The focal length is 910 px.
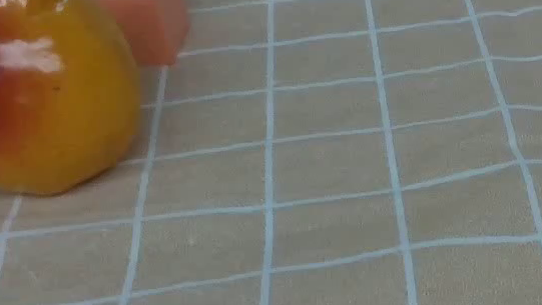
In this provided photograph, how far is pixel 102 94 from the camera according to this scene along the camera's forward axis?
0.366 metres

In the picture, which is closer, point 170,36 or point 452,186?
point 452,186

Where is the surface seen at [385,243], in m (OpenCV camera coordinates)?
(0.041, 0.033, 0.325)

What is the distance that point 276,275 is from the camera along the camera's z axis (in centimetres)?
32.2

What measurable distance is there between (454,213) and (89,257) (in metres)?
0.136

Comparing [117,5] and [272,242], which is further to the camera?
[117,5]

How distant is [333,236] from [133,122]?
0.101m

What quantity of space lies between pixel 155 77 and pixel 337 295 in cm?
17.7

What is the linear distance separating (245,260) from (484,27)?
18.3 cm

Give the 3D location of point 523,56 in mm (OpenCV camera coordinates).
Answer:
(115, -45, 412)

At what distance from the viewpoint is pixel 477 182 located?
344 mm

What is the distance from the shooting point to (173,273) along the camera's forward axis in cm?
33.3

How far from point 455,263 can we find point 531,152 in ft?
0.231

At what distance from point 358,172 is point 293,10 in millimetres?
144

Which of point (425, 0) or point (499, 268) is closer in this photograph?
point (499, 268)

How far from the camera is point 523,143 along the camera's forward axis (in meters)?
0.358

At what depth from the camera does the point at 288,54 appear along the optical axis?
17.52 inches

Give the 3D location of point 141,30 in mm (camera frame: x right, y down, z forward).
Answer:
(-58, -56, 442)

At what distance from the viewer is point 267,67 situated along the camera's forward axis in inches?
17.29

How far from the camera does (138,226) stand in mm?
358

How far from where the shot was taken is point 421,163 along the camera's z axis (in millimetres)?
360
